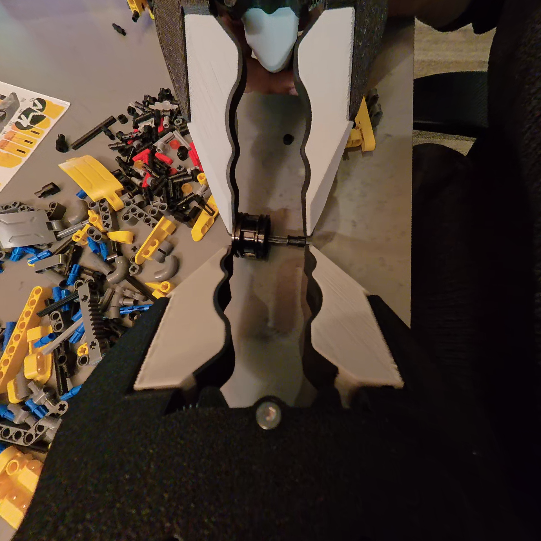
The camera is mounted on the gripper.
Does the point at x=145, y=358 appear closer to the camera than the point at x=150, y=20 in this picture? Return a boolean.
True

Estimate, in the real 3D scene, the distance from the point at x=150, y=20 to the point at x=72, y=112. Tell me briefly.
Estimated: 13.9 cm.

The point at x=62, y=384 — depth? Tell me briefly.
I'd estimate 14.4 cm.

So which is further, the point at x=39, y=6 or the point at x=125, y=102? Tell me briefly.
the point at x=39, y=6

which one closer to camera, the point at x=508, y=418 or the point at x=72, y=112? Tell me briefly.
The point at x=508, y=418 is closer.

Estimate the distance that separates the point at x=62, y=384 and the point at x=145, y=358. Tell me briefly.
Close to 12.8 cm.

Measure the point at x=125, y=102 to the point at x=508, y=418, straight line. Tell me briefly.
approx 37.9 cm

